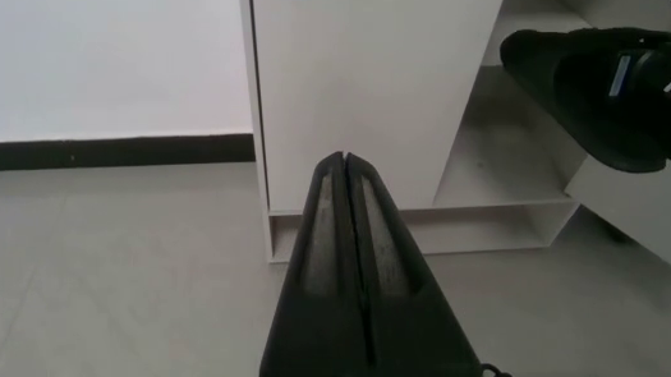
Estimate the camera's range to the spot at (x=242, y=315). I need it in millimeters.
732mm
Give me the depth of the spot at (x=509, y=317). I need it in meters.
0.791m
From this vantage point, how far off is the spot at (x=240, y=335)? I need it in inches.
27.9in
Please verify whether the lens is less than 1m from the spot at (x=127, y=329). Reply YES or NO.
YES
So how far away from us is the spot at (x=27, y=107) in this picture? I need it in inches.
31.0in
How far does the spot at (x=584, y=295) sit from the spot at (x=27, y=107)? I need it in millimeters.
1159mm
